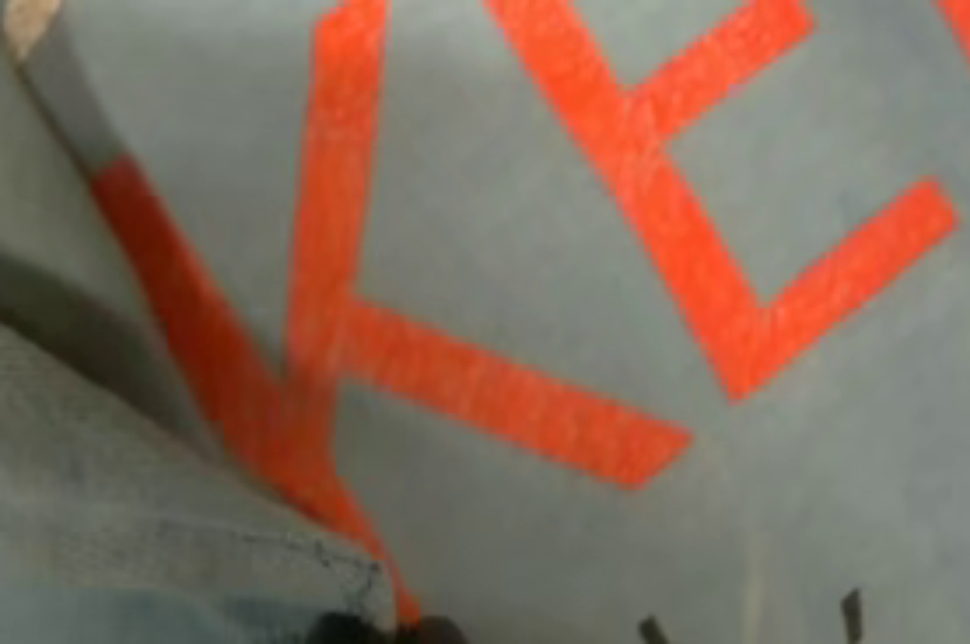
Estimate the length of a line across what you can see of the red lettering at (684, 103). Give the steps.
Physical span: about 2.8 cm
Endpoints: (592, 162), (811, 23)
Apparent span = sqrt((811 - 592)^2 + (162 - 23)^2) = 259 px
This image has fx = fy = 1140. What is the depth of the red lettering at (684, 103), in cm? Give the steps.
Distance from the camera = focal length * physical span / apparent span = 1140 * 2.8 / 259 = 12.3 cm
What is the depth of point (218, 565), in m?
0.104
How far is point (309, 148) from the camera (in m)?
0.112
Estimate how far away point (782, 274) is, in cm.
11.8
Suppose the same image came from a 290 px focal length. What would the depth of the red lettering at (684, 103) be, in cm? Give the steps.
Distance from the camera = focal length * physical span / apparent span = 290 * 2.8 / 259 = 3.1 cm
